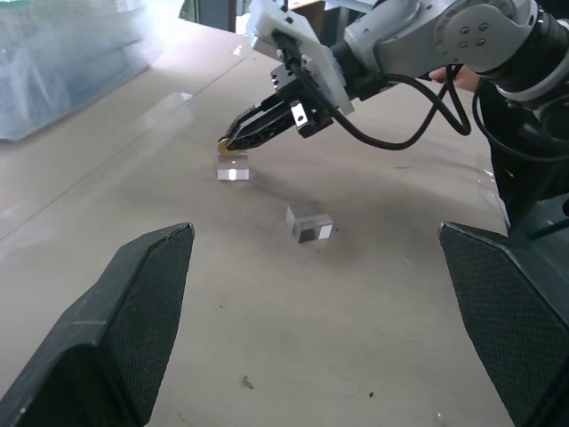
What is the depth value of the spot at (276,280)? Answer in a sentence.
The estimated depth of the spot at (276,280) from the camera is 9.9 inches.
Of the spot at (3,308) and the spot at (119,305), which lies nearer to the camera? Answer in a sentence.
Of the spot at (119,305) and the spot at (3,308), the one nearer the lens is the spot at (119,305).
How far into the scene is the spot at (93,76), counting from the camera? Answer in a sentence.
In camera coordinates, the spot at (93,76) has a depth of 15.6 inches.
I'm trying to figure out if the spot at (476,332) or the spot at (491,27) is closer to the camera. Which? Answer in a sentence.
The nearer to the camera, of the spot at (476,332) and the spot at (491,27), is the spot at (476,332).
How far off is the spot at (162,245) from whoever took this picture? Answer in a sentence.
From the look of it, the spot at (162,245) is 3.1 inches from the camera.
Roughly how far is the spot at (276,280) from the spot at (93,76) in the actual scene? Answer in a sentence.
The 3D distance between the spot at (276,280) and the spot at (93,76) comes to 12.9 inches.
